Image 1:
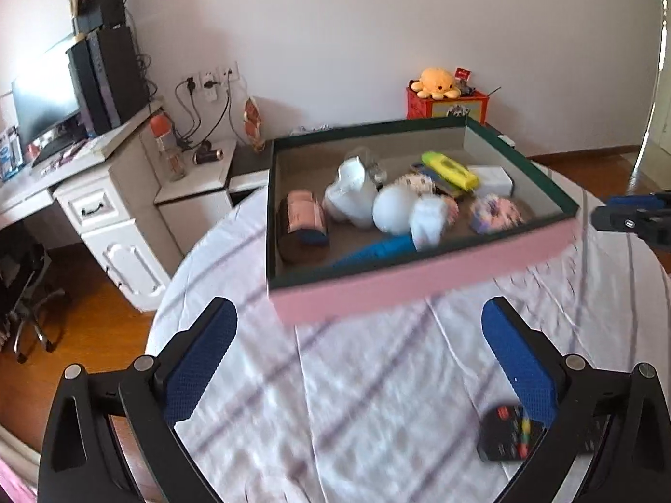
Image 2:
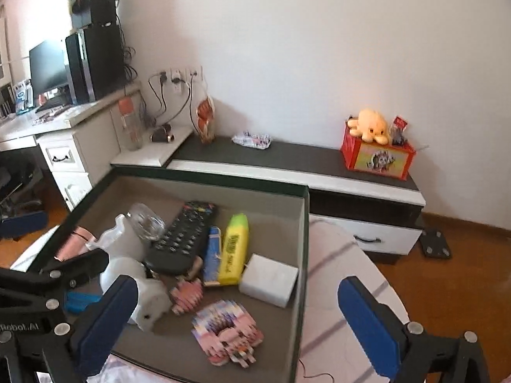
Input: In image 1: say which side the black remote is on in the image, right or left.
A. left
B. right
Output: B.
